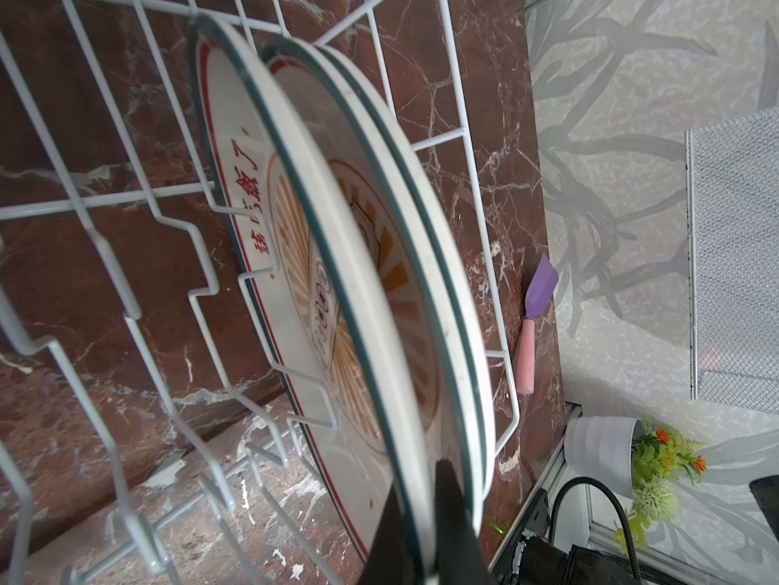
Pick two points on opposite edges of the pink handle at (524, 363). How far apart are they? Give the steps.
Physical size: about 10.4 cm
Edges: (523, 394), (526, 319)
Size in the image = sqrt((526 - 523)^2 + (394 - 319)^2) = 75 px
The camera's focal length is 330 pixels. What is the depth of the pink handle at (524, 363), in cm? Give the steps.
Depth = focal length * physical size / size in the image = 330 * 10.4 / 75 = 45.8 cm
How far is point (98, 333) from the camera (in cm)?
16.4
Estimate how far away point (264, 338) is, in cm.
21.3
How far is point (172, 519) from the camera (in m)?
0.187
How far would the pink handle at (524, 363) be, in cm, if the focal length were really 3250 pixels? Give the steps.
Depth = focal length * physical size / size in the image = 3250 * 10.4 / 75 = 450.7 cm
